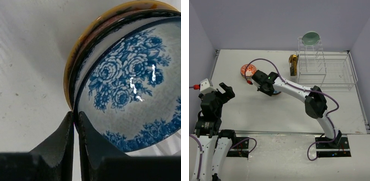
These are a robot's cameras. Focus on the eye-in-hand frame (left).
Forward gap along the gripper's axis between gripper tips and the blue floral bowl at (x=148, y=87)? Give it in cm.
3.8 cm.
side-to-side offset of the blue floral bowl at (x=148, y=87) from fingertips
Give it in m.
Right: 0.063 m.
